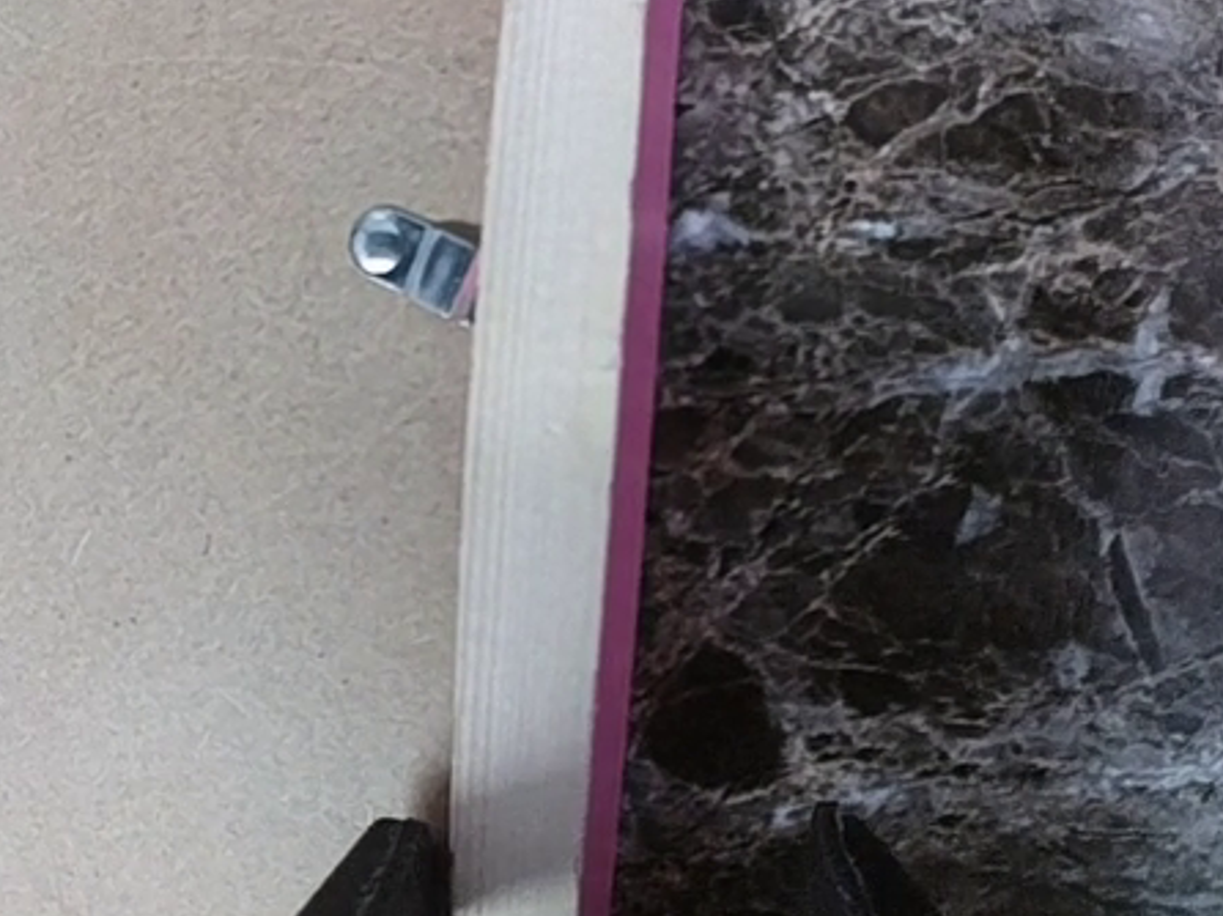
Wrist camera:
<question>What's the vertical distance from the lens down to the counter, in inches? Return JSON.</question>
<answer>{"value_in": 4.0}</answer>
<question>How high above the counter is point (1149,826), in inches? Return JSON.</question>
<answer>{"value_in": 0.0}</answer>
